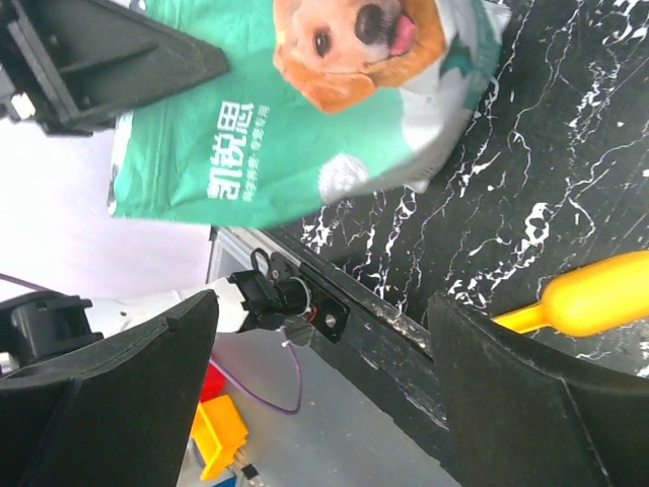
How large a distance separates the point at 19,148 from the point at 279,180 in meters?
0.537

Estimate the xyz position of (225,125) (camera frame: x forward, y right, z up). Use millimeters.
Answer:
(237, -59, 73)

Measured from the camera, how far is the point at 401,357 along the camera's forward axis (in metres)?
0.553

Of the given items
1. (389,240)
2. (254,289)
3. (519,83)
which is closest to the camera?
(519,83)

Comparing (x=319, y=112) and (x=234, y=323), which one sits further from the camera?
(x=234, y=323)

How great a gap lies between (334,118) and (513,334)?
19.8 cm

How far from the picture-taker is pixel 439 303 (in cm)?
13.5

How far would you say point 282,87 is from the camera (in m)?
0.237

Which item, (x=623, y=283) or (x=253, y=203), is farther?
(x=623, y=283)

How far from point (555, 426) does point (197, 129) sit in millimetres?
223

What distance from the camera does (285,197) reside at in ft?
0.895

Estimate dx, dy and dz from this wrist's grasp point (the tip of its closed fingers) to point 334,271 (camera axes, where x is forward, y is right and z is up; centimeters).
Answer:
(47.7, 1.6, -1.8)

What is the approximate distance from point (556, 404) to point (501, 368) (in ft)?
0.067

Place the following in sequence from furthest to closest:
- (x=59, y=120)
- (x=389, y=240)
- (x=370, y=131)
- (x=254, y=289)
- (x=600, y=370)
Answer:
(x=254, y=289), (x=389, y=240), (x=370, y=131), (x=59, y=120), (x=600, y=370)

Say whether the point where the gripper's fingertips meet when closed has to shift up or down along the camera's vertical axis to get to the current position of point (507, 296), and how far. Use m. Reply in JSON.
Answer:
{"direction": "down", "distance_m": 0.034}

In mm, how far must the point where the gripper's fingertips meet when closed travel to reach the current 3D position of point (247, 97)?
144

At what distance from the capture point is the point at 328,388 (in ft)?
2.177

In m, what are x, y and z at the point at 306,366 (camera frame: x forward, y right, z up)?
(0.698, -0.032, -0.209)

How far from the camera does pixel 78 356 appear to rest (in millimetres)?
85

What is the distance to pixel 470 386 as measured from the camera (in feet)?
0.347

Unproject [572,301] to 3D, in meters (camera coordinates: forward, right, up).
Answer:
(0.354, 0.222, -0.049)

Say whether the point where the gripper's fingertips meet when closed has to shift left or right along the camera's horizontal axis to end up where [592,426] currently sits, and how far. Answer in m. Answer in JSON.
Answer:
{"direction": "right", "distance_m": 0.041}

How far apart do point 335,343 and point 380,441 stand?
15.9 cm

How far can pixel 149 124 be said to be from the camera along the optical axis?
0.220m

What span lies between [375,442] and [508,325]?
304 mm

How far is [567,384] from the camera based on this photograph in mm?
66

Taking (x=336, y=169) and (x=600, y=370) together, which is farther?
(x=336, y=169)
